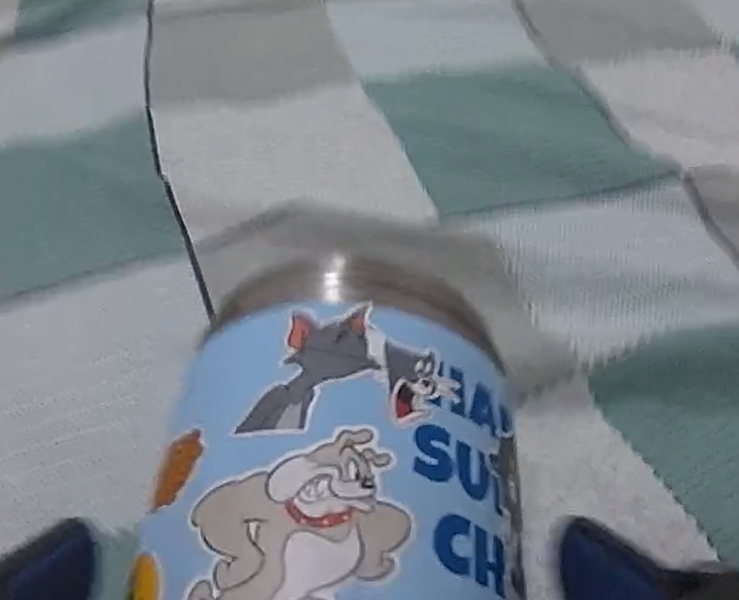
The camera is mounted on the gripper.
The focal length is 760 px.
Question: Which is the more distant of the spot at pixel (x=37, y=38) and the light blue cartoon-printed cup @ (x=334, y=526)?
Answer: The spot at pixel (x=37, y=38) is further away.

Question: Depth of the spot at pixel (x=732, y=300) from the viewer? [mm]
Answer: 242 mm from the camera.

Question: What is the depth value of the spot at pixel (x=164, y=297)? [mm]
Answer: That's 259 mm.

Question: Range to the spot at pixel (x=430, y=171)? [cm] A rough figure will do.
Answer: Maybe 30 cm.

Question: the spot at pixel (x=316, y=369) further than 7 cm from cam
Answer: Yes

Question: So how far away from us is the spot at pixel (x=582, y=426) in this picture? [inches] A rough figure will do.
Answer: Maybe 9 in.

